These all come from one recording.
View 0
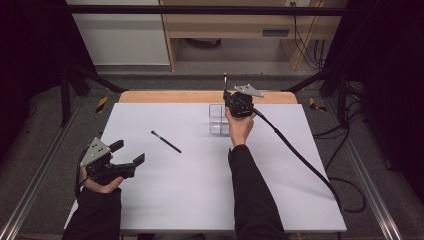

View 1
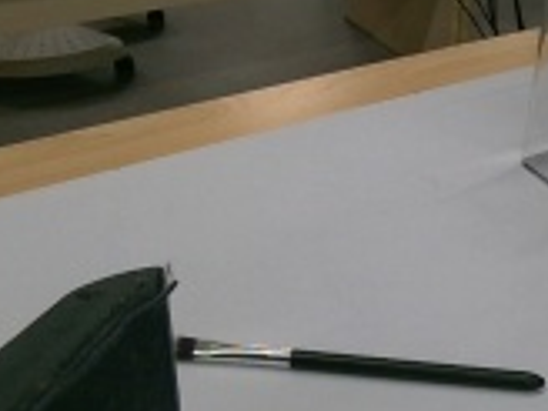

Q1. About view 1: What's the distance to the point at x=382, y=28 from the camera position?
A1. Roughly 208.9 centimeters.

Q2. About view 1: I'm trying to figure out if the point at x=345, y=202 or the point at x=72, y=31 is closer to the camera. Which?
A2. The point at x=345, y=202, it seems.

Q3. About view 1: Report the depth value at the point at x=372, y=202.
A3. It's roughly 39.3 centimeters from the lens.

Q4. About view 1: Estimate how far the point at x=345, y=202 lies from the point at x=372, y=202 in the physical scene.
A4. Straight line: 1.4 centimeters.

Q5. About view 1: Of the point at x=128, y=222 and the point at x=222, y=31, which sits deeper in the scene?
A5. My answer is the point at x=222, y=31.

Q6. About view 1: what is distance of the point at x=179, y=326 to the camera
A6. The depth is 32.5 centimeters.

